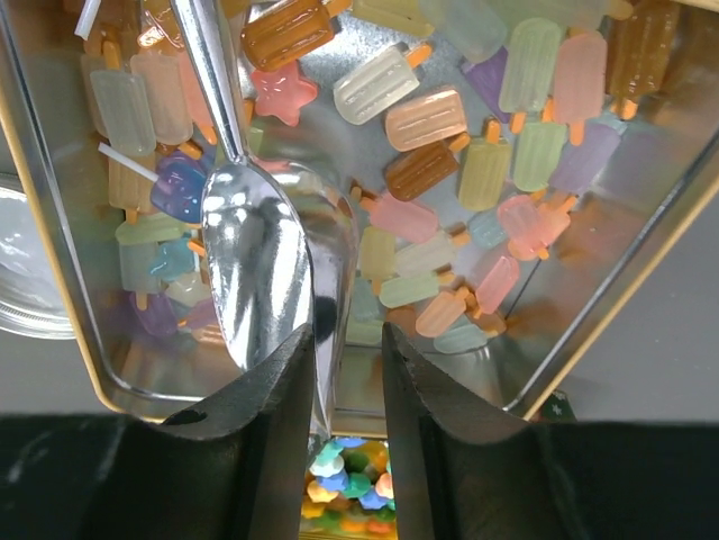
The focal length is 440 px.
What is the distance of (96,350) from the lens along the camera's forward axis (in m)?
0.166

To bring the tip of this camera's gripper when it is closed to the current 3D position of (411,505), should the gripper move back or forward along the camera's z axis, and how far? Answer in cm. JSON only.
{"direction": "back", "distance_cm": 7.2}

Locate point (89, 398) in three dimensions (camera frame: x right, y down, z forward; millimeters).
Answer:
(-169, 78, 273)

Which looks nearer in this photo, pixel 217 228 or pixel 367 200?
pixel 217 228

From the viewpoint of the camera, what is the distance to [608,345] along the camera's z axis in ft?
0.833

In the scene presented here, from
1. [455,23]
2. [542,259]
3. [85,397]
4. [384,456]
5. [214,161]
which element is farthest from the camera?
[384,456]

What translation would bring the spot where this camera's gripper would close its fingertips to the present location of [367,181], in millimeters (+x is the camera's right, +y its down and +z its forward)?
(7, -56, 23)

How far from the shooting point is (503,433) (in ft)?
0.210

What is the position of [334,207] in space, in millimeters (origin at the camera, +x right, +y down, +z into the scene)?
(-8, -22, 146)

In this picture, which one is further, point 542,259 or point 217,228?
point 542,259

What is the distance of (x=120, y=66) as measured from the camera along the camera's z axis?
0.130 metres

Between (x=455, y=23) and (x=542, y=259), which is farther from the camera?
(x=542, y=259)

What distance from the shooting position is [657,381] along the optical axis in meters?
0.280

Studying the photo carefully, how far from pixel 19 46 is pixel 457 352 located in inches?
8.35

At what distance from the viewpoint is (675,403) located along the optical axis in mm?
297

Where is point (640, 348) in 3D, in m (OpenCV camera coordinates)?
(0.166, 0.044, 0.256)

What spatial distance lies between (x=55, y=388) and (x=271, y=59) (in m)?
0.244

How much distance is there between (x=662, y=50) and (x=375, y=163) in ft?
0.316

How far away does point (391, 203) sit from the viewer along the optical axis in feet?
0.580

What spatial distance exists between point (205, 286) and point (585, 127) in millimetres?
166

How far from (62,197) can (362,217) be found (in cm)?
10.4

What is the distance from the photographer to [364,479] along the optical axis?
33.1cm

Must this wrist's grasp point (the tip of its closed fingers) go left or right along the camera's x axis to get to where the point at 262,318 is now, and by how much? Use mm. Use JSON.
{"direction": "left", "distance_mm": 29}

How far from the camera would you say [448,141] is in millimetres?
161

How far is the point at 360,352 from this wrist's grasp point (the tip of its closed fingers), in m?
0.088

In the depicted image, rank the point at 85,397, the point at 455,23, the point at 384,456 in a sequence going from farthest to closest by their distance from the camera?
the point at 384,456 > the point at 85,397 > the point at 455,23

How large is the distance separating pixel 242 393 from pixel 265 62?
0.104 meters
